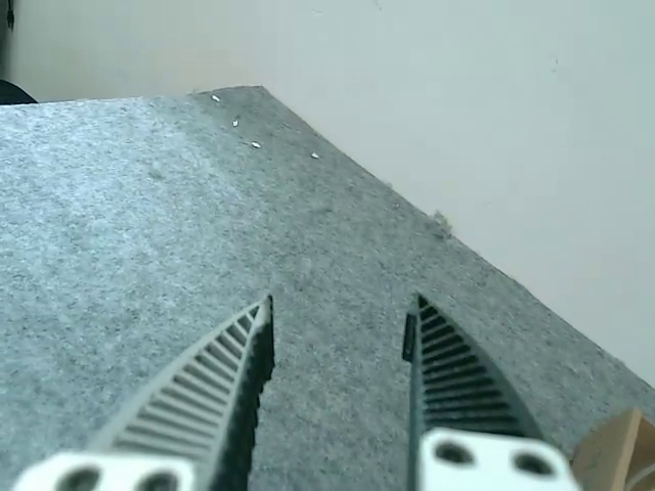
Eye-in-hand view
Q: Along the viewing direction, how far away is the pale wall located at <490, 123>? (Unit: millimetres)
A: 483
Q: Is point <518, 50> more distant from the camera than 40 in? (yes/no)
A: no
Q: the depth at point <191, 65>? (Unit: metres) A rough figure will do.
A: 0.75
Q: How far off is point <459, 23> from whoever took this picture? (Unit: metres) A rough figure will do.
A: 0.47
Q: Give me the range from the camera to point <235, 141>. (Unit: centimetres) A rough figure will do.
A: 52
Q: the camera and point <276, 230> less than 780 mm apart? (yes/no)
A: yes
